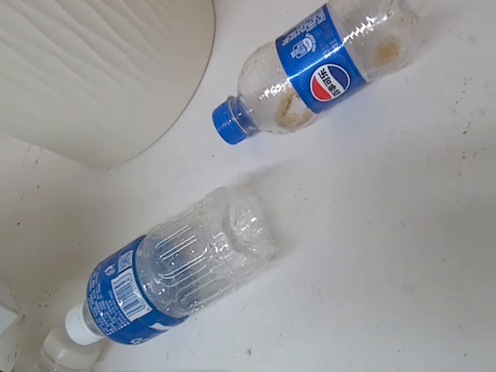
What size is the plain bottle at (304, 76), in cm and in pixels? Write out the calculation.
Actual size: about 15.2 cm
Edge pixels: (224, 138), (405, 0)
Size in pixels = sqrt((405 - 224)^2 + (138 - 0)^2) = 228 px
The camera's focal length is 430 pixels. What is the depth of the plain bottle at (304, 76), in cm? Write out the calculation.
Depth = focal length * actual size / size in pixels = 430 * 15.2 / 228 = 28.7 cm
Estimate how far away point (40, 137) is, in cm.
35.5
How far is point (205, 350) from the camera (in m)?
0.307
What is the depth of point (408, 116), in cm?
28.9
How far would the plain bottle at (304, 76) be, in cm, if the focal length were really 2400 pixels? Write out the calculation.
Depth = focal length * actual size / size in pixels = 2400 * 15.2 / 228 = 160.0 cm
